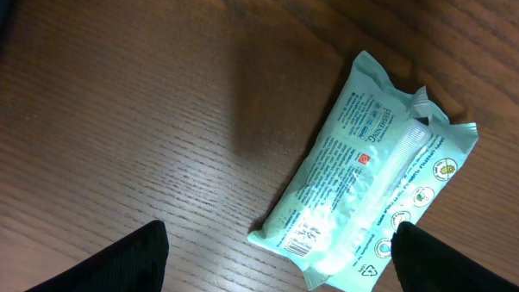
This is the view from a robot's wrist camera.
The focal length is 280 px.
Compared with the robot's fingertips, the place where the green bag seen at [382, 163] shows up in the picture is higher.
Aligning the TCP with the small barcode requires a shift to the right.
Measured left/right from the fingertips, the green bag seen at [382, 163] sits 5.6 cm to the right.
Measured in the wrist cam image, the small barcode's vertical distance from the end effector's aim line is 5.1 cm down.
